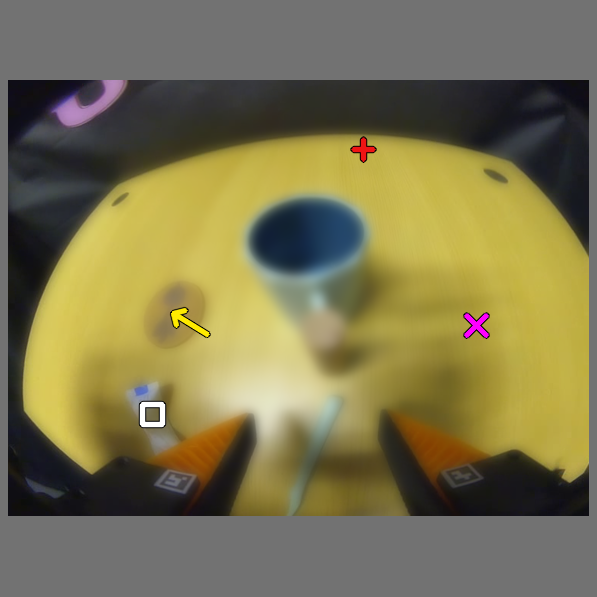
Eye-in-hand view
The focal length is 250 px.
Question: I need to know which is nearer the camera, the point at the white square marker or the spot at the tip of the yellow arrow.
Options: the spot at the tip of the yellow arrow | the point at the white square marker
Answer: the point at the white square marker

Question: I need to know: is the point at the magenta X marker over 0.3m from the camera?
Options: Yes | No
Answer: No

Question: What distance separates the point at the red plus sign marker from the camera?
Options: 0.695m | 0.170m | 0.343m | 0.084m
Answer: 0.343m

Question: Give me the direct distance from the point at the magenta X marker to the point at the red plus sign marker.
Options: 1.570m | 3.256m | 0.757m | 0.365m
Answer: 0.365m

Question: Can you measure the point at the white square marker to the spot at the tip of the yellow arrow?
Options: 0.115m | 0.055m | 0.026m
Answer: 0.115m

